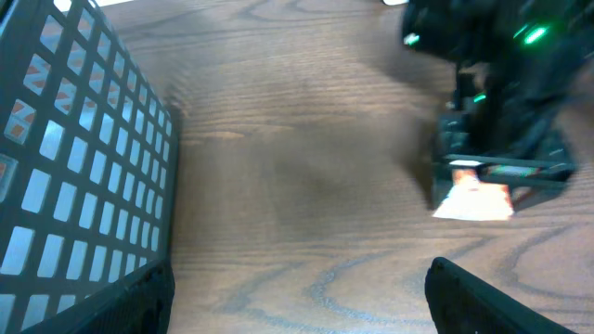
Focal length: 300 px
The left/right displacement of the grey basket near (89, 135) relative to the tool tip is 166 millimeters left.
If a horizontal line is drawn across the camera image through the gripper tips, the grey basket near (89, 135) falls above it.
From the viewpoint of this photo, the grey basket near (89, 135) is 238 millimeters away.
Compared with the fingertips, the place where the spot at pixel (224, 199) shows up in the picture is higher.
